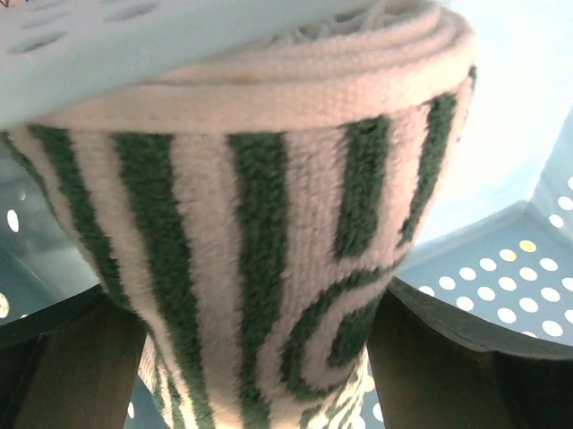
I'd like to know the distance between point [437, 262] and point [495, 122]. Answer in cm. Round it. 9 centimetres.
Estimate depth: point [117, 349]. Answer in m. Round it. 0.11 metres.
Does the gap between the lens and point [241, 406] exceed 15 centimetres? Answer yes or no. No.
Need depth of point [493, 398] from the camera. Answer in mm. 65 millimetres.
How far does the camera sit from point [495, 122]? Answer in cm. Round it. 20 centimetres.
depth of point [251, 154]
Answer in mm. 61 millimetres.
